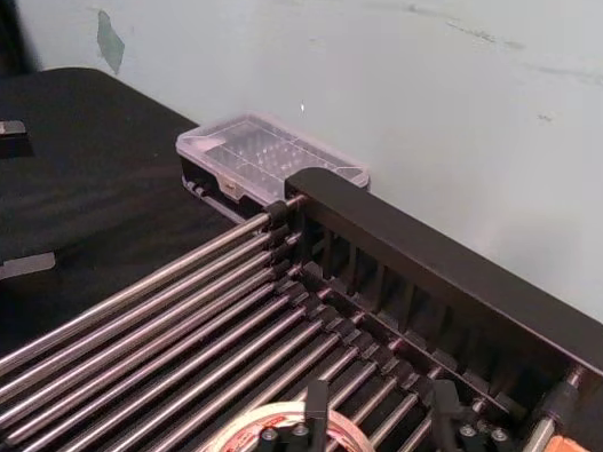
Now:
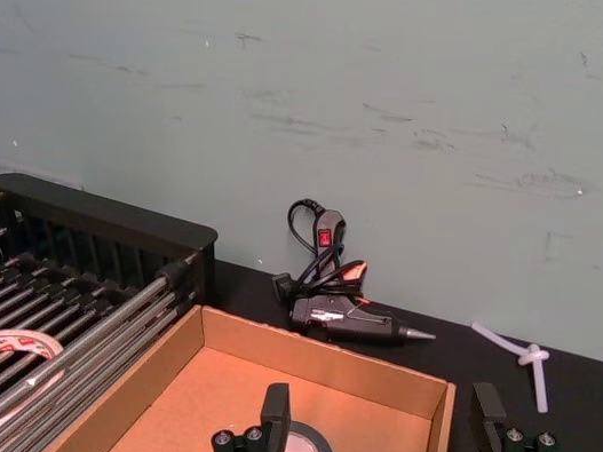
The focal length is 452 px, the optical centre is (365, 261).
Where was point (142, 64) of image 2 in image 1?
[516, 32]
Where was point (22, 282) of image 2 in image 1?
[309, 306]
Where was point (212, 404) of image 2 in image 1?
out of view
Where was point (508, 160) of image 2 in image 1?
out of view
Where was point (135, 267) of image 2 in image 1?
[456, 333]
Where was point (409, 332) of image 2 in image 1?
out of view
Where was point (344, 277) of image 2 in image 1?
out of view
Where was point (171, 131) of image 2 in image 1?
[524, 133]
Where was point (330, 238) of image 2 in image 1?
out of view
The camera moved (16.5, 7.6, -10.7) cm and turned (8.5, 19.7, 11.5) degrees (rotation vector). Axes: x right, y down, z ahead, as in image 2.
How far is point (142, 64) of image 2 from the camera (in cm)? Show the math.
Match in image 1: (516, 32)
Lens distortion: small
Corrected for the turn = (516, 32) rotated by (-8.5, -19.7, -11.5) degrees = (315, 109)
Parallax in x = 315 - 142 = 173 px
Pixels from centre = 315 - 365 = -50 px
Depth = (focal length · move right - pixels from centre · move ahead) / parallax = (452 · 16.5 - (-50) · (-10.7)) / 173 = (7458 - 535) / 173 = 6923 / 173 = 40.0 cm
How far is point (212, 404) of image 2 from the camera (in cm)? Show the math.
Match in image 1: out of view, so can't triangulate
Depth ≈ 31.5 cm
